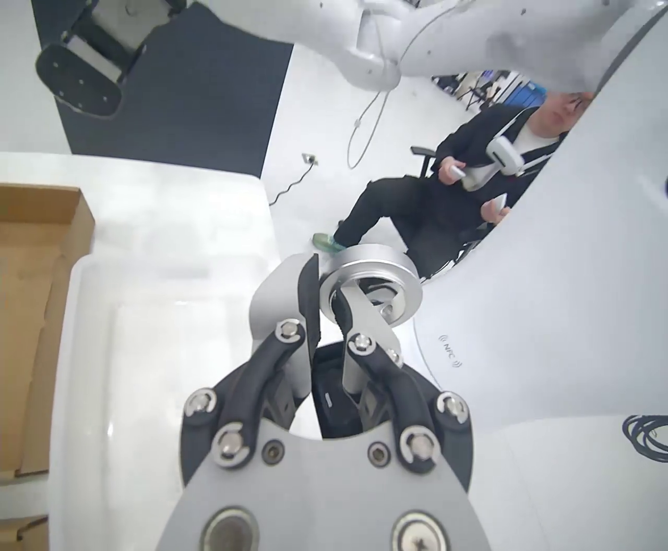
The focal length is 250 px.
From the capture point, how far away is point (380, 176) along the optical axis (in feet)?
7.448

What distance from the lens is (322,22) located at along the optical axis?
323 millimetres

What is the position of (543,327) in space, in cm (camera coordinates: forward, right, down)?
(20.8, 18.9, 4.2)

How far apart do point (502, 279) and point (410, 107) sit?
4.509 meters

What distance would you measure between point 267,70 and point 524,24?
0.878 metres

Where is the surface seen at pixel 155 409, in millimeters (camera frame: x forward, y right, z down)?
(274, -195, 150)

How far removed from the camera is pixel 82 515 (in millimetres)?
205

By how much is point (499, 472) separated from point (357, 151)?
2.539 meters

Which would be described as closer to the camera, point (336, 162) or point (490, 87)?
point (336, 162)

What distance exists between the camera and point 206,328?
343mm

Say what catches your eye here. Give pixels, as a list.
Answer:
- metal ring [397,265]

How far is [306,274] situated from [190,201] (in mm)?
424

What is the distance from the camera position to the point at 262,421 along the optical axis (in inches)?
2.49

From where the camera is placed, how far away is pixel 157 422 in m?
0.269

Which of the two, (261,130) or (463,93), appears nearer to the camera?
(261,130)

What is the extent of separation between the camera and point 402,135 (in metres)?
3.008

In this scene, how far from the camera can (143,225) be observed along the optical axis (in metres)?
0.386

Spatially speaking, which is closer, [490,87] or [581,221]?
[581,221]
